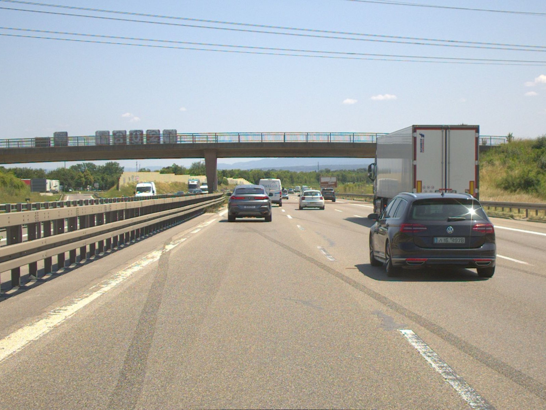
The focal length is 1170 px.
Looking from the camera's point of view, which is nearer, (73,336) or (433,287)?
(73,336)

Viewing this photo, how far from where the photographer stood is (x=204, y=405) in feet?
26.6

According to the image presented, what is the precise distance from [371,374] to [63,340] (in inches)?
134

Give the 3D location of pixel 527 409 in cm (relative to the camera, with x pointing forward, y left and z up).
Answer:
(800, -174, -139)

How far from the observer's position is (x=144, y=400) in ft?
27.0

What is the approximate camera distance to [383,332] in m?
12.2

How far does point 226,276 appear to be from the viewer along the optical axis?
63.9 ft

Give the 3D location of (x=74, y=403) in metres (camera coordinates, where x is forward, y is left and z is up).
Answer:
(8.14, 1.38, -1.37)

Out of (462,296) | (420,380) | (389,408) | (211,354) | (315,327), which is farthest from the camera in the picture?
(462,296)

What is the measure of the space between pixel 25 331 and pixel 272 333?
2.56 m

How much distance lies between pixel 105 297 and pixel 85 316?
2.43 meters

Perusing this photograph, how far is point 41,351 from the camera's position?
10.7 m

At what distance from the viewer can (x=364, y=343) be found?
11.3 m

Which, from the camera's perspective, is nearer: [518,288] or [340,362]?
[340,362]

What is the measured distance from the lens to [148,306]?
1463 centimetres

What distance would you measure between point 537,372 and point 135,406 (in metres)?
3.47

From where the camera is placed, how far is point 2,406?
7.97 meters

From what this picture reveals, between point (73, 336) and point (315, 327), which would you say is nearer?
point (73, 336)

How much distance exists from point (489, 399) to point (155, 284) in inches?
402

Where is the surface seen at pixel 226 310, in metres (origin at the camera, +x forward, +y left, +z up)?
(14.29, 0.57, -1.27)

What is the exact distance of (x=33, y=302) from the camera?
15.2 metres

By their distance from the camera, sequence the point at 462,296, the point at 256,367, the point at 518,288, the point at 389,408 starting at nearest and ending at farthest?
the point at 389,408 < the point at 256,367 < the point at 462,296 < the point at 518,288

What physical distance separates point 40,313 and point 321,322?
11.0ft
